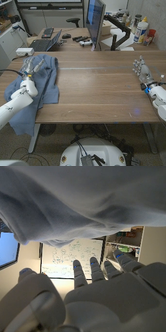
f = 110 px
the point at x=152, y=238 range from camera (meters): 1.50
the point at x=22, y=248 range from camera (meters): 2.04
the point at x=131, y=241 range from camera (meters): 2.18
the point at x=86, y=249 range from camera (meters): 2.10
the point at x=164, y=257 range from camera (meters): 1.57
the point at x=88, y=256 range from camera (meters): 2.13
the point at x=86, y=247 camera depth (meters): 2.10
